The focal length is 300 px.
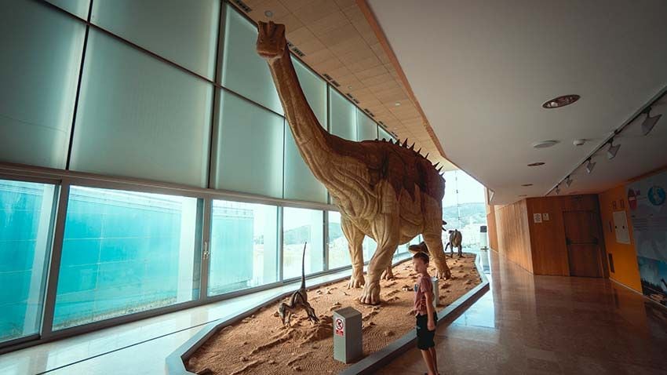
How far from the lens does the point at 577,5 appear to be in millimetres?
1375

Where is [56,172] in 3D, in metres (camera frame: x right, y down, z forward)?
(-3.33, -0.17, 3.59)

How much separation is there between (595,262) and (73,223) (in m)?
11.1

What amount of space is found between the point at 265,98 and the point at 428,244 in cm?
484

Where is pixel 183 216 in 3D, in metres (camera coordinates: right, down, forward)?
(-2.60, 0.50, 5.16)

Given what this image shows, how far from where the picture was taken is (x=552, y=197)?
853 cm

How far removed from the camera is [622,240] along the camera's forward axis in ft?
21.4

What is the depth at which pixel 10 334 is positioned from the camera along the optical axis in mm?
3205

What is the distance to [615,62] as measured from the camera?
5.97ft

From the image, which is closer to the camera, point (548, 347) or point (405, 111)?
point (548, 347)

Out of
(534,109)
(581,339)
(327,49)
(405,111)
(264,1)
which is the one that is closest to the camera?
(534,109)

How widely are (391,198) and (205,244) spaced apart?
3.35 metres

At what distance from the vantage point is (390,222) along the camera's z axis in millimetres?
4152

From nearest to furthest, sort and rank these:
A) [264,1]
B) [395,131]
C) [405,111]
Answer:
[264,1] < [405,111] < [395,131]

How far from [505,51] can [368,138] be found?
10666mm

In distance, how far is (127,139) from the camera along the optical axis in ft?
14.3

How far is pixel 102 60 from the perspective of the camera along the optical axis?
417cm

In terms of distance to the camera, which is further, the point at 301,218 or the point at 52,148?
the point at 301,218

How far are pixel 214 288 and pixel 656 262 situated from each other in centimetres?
771

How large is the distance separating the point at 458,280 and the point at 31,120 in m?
7.43

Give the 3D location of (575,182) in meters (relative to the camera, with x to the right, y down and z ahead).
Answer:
(4.95, -0.10, 6.09)

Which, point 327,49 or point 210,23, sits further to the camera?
point 327,49

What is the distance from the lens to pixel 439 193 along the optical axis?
6.52 metres
